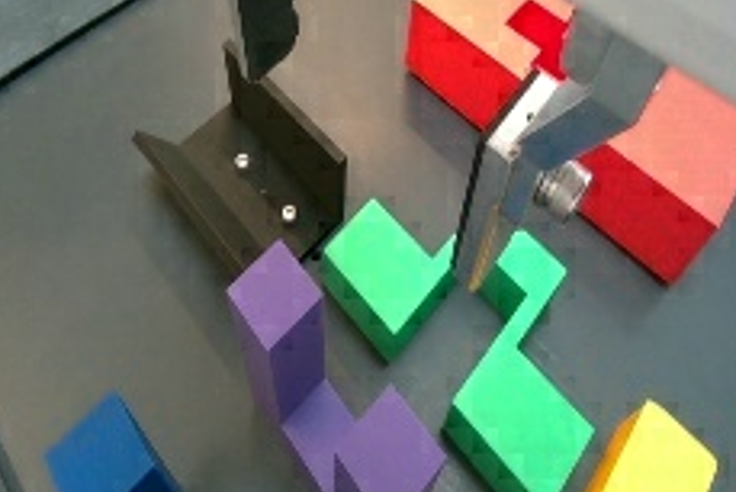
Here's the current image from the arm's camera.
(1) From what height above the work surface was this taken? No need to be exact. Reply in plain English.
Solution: The camera is at 29 centimetres.
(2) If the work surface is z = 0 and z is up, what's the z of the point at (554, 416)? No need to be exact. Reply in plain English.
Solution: It's 3 centimetres up.
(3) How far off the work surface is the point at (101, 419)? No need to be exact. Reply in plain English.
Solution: Its height is 10 centimetres.
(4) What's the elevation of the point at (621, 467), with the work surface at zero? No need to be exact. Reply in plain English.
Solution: Its height is 4 centimetres.
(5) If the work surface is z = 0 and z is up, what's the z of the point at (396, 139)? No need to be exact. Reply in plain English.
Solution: It's 0 centimetres up.
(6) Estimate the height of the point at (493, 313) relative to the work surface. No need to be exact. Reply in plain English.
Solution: It's 0 centimetres up.
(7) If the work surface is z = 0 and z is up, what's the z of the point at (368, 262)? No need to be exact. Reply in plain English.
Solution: Its height is 3 centimetres.
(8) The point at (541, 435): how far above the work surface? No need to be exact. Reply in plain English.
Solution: Its height is 3 centimetres.
